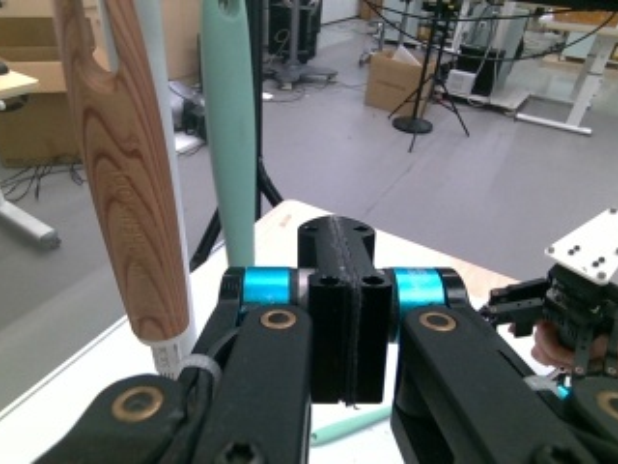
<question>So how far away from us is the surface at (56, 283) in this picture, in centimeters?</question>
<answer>143.3 centimeters.</answer>
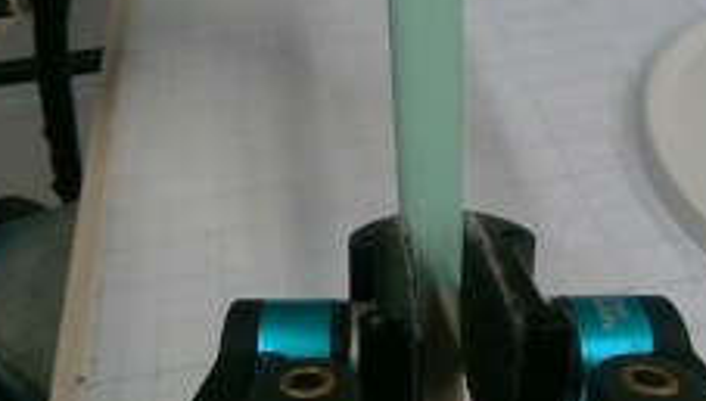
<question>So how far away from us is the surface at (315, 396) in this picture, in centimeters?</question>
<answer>6.6 centimeters.</answer>
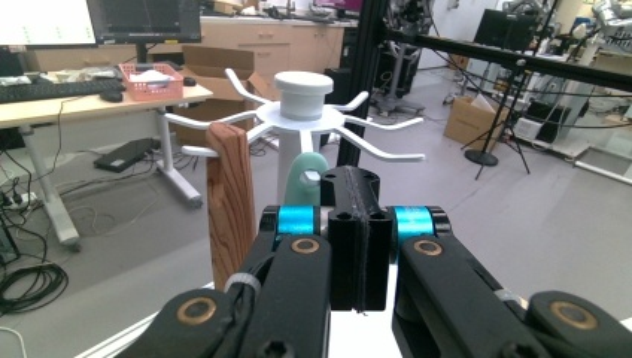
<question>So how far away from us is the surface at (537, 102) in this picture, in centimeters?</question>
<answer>305.3 centimeters.</answer>
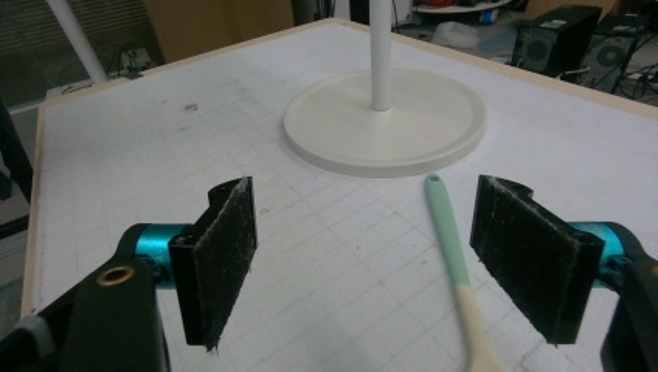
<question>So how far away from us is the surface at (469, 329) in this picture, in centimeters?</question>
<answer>17.6 centimeters.</answer>
